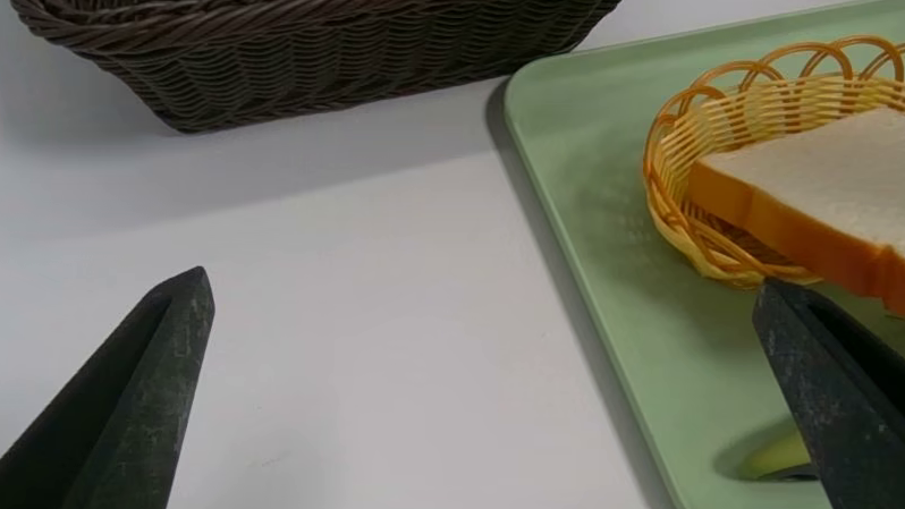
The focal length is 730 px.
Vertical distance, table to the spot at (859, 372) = 0.207 meters
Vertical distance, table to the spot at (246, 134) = 0.000 meters
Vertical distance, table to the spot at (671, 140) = 0.043 meters
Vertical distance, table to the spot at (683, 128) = 0.046 meters
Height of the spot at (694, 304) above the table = 0.000 meters
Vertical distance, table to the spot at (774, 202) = 0.063 meters
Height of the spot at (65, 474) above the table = 0.214 meters
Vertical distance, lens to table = 0.293 meters
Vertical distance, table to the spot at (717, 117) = 0.042 meters
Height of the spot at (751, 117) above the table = 0.037 meters
